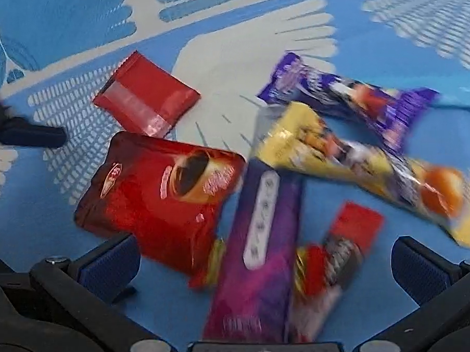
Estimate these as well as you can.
How far back from the lens is the purple packet @ (254, 291)? In centimeters, please. Answer in a sentence.
The purple packet @ (254, 291) sits about 16.5 centimeters away.
Is the red packet @ (147, 101) more than 4 centimeters wide, edge to edge? (yes/no)
yes
